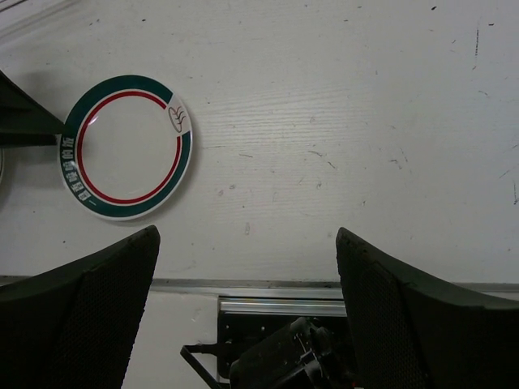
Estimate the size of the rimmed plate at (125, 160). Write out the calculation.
Physical span ≈ 17.7 cm
Edge pixels: (87, 207), (163, 86)
Span in the image = √((163 - 87)² + (207 - 86)²) = 143 px
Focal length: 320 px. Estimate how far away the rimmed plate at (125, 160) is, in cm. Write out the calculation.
Distance from the camera = focal length × physical span / span in the image = 320 × 17.7 / 143 = 39.6 cm
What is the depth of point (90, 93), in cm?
40.2
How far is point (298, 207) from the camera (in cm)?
35.5
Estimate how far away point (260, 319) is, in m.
0.347
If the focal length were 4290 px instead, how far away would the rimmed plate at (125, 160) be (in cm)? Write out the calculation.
Distance from the camera = focal length × physical span / span in the image = 4290 × 17.7 / 143 = 531.0 cm
